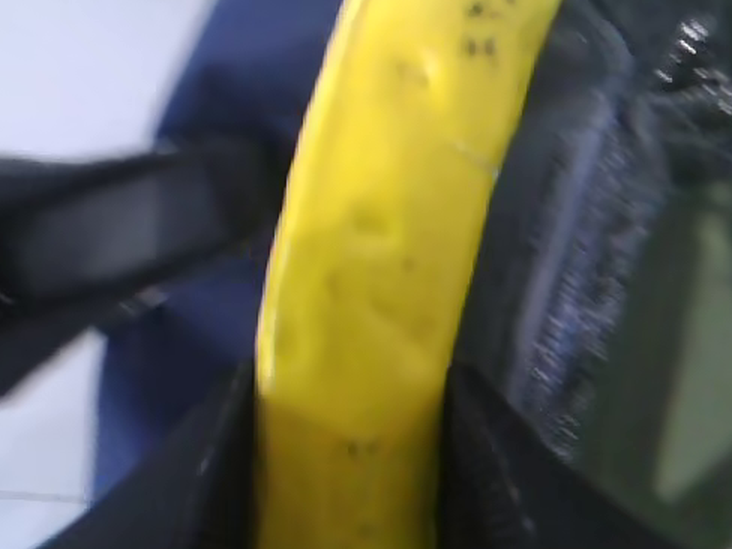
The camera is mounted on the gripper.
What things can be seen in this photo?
A yellow banana, dark gripper parts, blurry dark blue and green items, a pale surface
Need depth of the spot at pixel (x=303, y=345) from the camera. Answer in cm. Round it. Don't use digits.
ten centimetres
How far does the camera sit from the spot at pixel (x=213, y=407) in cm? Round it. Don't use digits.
ten centimetres
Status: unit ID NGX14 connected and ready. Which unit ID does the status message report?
The status message reports unit ID NGX14.
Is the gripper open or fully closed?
The gripper is partly open, with its jaws apart.
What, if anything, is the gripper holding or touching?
A yellow banana
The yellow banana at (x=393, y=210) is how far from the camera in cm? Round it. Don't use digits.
ten centimetres
